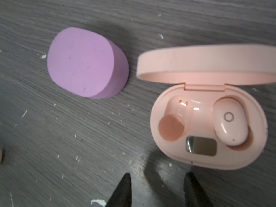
Give your best guess for how wide the lilac case near (87, 68) is.
(A) 5.7 centimetres (B) 4.0 centimetres
B

What's the real length of the lilac case near (87, 68), longest dimension?
(A) 9.0 centimetres (B) 6.1 centimetres (C) 4.1 centimetres (D) 2.8 centimetres
B

